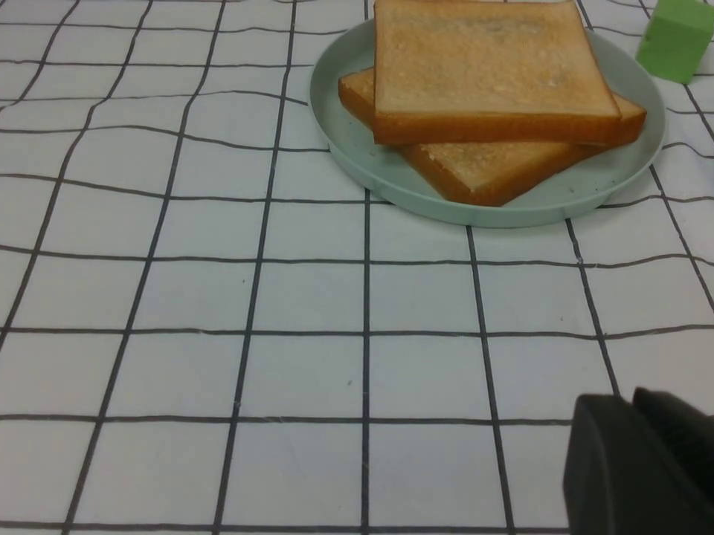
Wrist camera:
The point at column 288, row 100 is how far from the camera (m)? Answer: 0.378m
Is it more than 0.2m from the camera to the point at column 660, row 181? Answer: yes
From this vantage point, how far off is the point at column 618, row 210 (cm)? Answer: 32.1cm
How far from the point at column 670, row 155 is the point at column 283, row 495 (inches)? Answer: 10.2in
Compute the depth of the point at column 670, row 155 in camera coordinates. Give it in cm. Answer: 34.7cm
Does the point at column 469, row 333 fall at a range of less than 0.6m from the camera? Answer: yes
